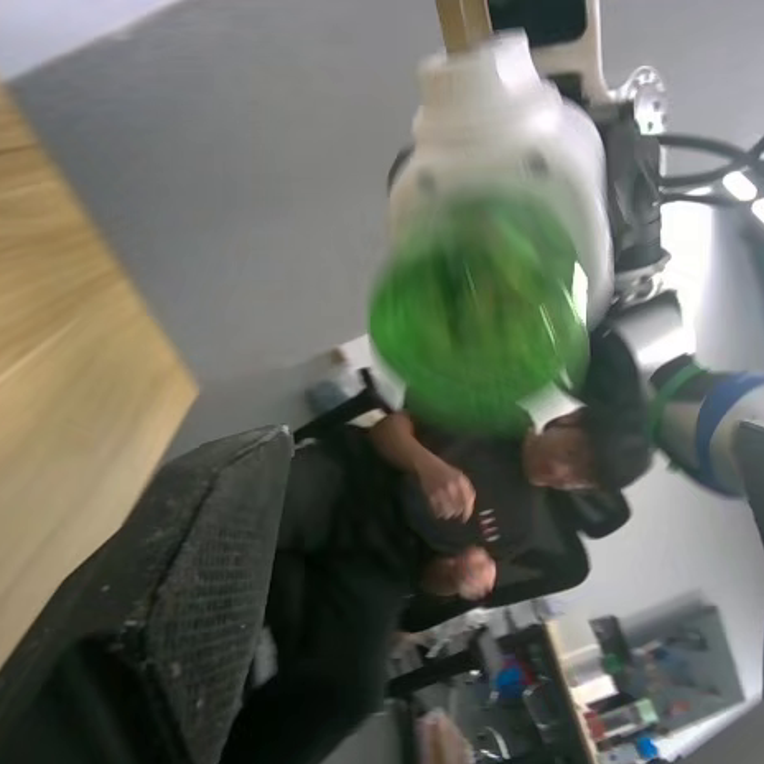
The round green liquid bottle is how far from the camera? The camera depth at the round green liquid bottle is 13.4 cm.
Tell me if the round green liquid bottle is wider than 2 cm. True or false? True
